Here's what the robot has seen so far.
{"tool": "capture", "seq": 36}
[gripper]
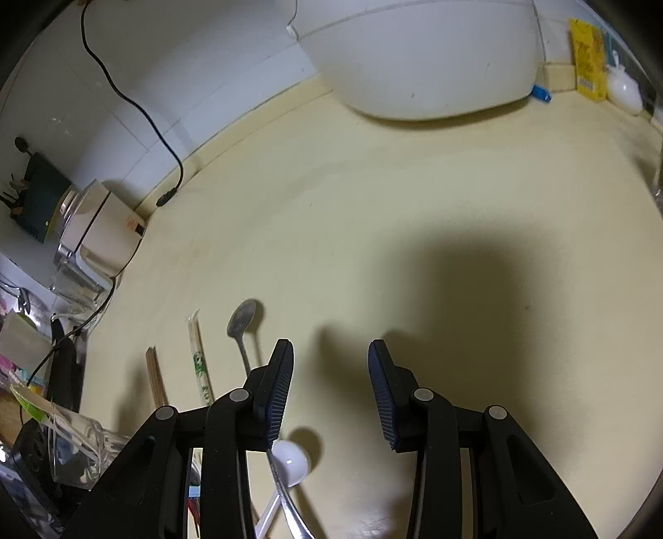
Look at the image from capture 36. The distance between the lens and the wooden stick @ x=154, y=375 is 20.4 centimeters.
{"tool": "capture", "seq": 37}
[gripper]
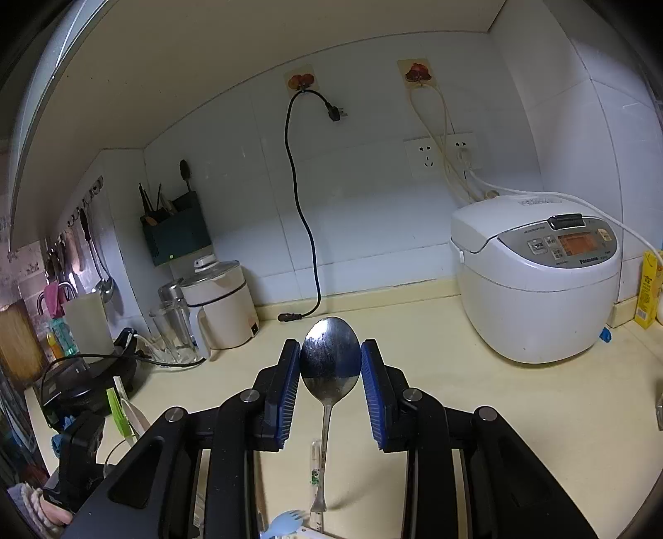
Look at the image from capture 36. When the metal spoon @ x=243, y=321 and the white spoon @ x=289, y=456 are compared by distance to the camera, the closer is the white spoon.
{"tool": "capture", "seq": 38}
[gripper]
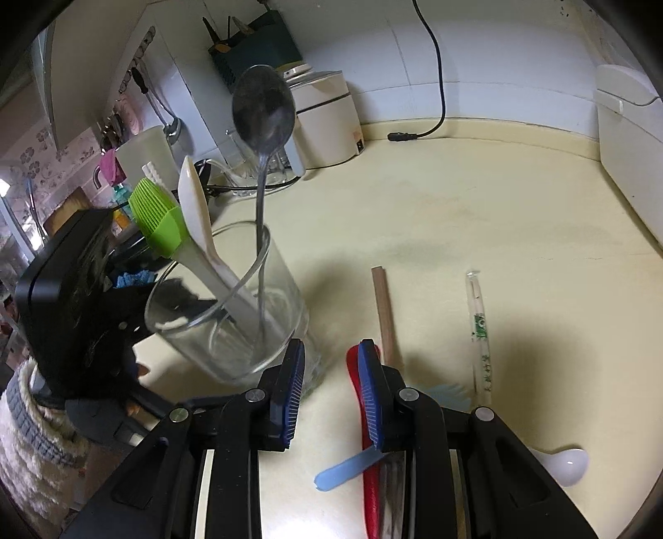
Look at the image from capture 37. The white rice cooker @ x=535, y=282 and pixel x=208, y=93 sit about 79.8 centimeters from each other.
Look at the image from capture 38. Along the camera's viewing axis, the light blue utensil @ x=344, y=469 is 11.8 centimeters out.
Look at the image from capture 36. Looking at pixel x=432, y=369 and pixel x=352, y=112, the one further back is pixel x=352, y=112.
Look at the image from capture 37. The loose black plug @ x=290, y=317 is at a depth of 65.9 centimeters.
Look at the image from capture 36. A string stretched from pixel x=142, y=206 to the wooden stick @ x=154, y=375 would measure 48.7 centimeters.
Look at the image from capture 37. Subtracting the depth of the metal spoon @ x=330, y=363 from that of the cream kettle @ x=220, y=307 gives 43.1 centimeters.
